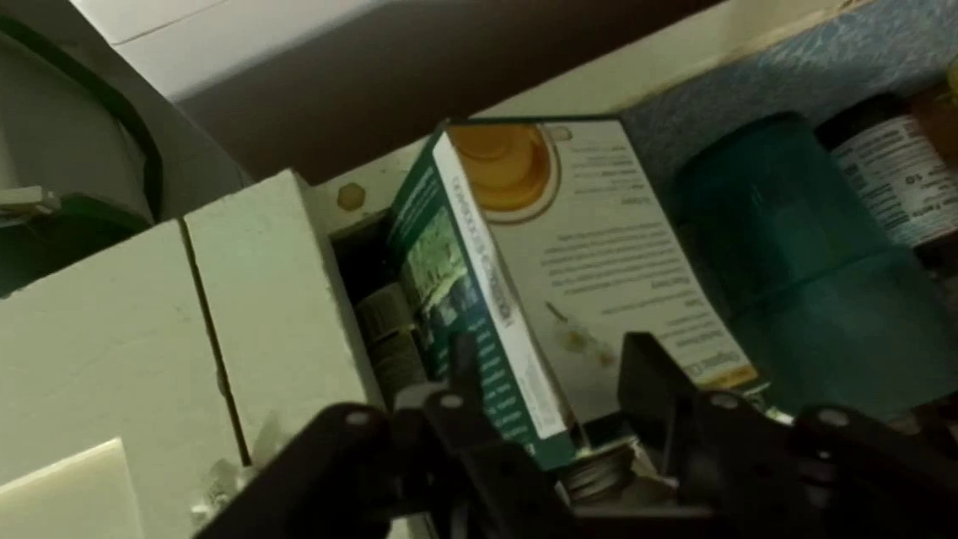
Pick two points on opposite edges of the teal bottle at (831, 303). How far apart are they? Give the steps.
Actual size: about 14.2 cm
Endpoints: (732, 132), (897, 417)
Size in the image = sqrt((897 - 732)^2 + (417 - 132)^2) = 329 px
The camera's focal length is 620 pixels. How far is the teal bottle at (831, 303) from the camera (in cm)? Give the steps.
Distance from the camera = focal length * actual size / size in the image = 620 * 14.2 / 329 = 26.8 cm
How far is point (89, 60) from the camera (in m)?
0.564
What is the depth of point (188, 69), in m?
0.270
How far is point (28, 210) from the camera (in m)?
0.366
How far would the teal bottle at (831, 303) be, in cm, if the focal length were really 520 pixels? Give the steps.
Distance from the camera = focal length * actual size / size in the image = 520 * 14.2 / 329 = 22.4 cm
